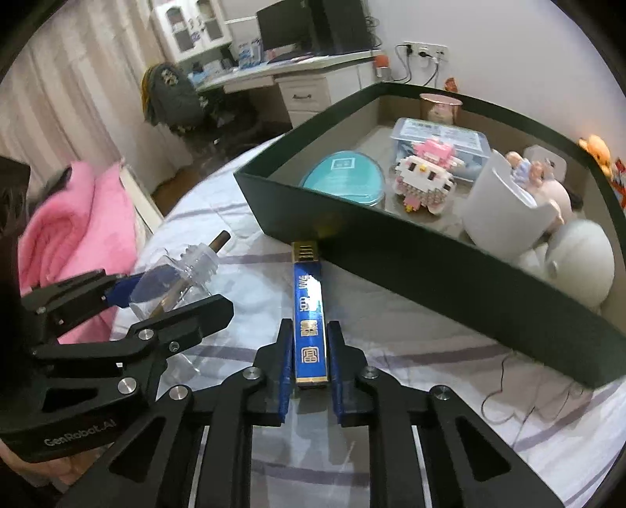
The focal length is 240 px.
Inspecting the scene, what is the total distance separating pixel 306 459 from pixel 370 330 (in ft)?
0.240

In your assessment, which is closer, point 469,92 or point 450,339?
point 450,339

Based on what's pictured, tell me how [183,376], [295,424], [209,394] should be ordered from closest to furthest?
[209,394] → [295,424] → [183,376]

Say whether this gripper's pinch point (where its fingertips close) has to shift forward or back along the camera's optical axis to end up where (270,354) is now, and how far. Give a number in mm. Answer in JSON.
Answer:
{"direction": "back", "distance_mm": 38}

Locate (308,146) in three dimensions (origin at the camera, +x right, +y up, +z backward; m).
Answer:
(0.000, 0.098, -0.177)

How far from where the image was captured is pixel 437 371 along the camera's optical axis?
0.321 ft

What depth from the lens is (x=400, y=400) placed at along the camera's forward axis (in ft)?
0.203

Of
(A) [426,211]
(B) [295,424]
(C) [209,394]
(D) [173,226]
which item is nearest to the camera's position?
(C) [209,394]

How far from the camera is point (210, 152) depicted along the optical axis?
1.703 meters

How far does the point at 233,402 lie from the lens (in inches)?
2.43

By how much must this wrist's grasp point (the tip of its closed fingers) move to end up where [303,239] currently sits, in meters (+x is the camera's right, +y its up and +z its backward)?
(-0.004, 0.053, -0.015)

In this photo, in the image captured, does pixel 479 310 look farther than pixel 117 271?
No

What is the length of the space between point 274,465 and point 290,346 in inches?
2.48

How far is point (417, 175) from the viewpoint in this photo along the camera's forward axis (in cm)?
14.1

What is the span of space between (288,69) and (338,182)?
108.9 centimetres

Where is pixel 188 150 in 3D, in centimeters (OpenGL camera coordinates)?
(-117.4, 114.6, -194.4)

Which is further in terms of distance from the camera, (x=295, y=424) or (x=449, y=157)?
(x=449, y=157)

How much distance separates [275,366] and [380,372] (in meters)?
0.038

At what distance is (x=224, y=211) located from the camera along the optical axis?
0.201 metres

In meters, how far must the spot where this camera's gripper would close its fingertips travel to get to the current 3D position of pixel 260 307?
0.034

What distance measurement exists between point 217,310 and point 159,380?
45 millimetres

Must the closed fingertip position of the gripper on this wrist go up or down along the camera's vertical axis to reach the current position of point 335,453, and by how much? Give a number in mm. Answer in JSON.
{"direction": "down", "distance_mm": 48}

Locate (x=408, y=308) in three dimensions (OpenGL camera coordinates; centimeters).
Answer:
(5.4, -2.2, -12.1)

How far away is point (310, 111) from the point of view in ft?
3.184

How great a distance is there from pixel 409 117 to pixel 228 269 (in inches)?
10.30

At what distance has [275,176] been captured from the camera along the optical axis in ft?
0.532

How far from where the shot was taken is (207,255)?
0.122 metres
